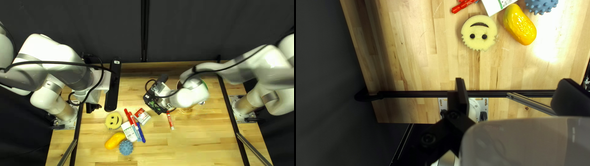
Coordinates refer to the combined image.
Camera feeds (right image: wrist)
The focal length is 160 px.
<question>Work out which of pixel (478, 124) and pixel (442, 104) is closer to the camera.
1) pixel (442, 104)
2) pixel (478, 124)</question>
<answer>2)</answer>
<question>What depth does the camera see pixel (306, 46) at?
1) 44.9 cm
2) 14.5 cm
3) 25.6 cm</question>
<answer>1)</answer>
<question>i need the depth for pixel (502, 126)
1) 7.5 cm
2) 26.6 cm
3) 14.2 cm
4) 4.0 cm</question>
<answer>1)</answer>
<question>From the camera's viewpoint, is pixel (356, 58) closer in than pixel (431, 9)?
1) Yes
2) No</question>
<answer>2)</answer>
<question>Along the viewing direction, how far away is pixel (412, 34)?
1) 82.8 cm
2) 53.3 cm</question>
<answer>2)</answer>
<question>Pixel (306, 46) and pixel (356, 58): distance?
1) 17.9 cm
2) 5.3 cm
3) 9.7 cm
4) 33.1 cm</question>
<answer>1)</answer>
